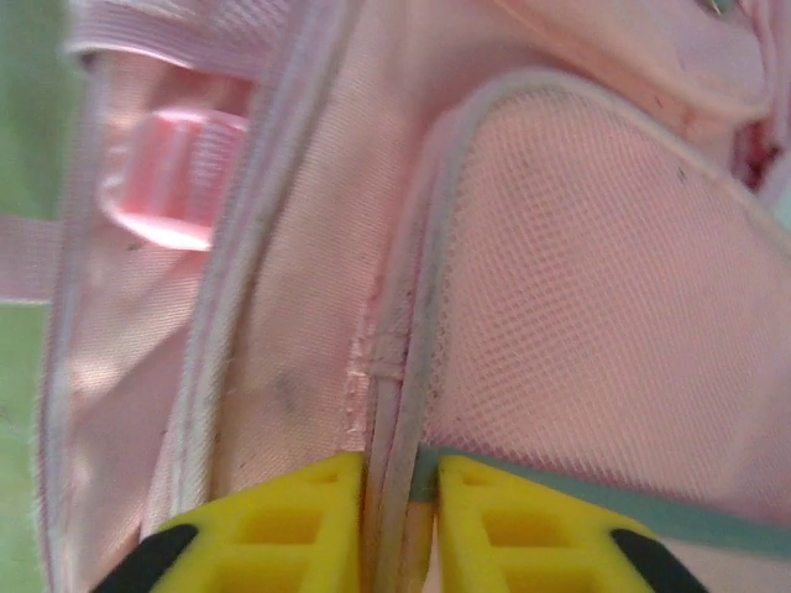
Question: Which direction, right or left, do you sweep the pink strap seen at 29,240 to get it farther from the gripper, as the camera sees it?
Answer: Left

Question: Within the frame, could more equal-width items be lined up side by side to the left of the pink strap seen at 29,240 than to its right?
Answer: No

